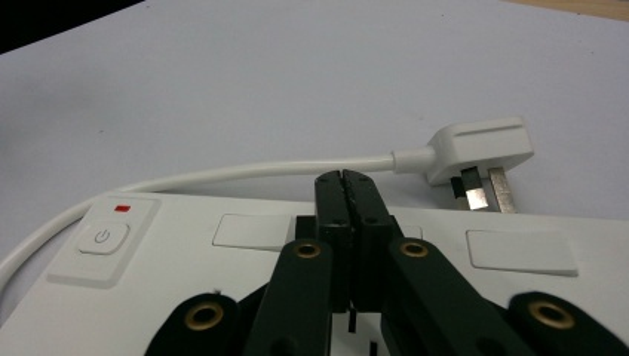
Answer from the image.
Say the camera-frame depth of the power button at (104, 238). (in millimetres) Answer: 120 millimetres.
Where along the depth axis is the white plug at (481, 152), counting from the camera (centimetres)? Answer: 12.2 centimetres.
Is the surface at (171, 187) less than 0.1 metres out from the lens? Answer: No.
